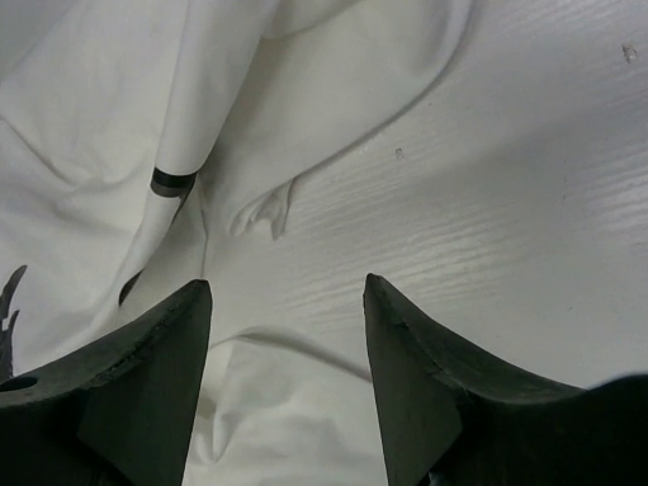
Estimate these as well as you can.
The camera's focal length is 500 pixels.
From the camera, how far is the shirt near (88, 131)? roughly 29.3 centimeters
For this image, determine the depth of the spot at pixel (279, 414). roughly 31.2 centimeters
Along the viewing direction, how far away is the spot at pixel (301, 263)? roughly 26.4 centimeters
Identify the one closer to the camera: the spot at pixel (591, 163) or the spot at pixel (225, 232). the spot at pixel (591, 163)
